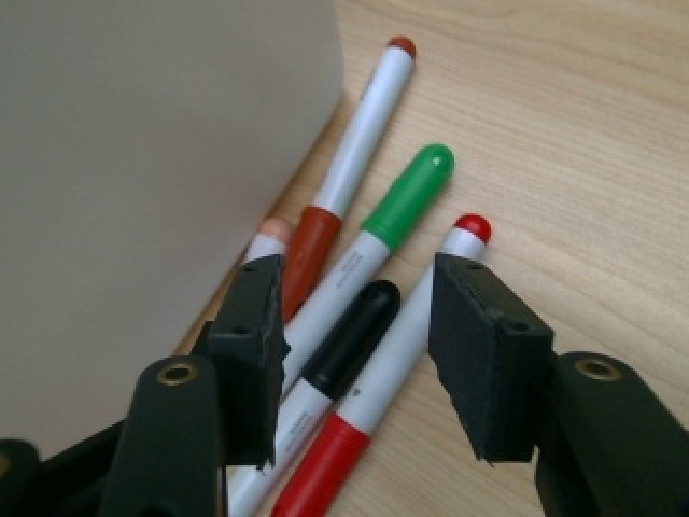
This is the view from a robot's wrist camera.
Q1. What depth would a depth sensor at the camera report for the black-capped marker at (352, 332) in metres? Digits only.
A1. 0.17

Q2. At what distance from the camera does the green-capped marker at (408, 199) appear in metres? Digits only.
A2. 0.18

Q3. Estimate depth: the red-capped marker at (401, 343). [metres] Digits only.
A3. 0.17

Q4. How far apart are the red-capped marker at (401, 343) and the black-capped marker at (352, 332) in real space, point to point in metres? Digits only.
A4. 0.02

Q5. Quick one: depth of the surface at (222, 173) in metres? Digits only.
A5. 0.15

Q6. What is the depth value of the surface at (78, 145) in metres? Digits only.
A6. 0.09

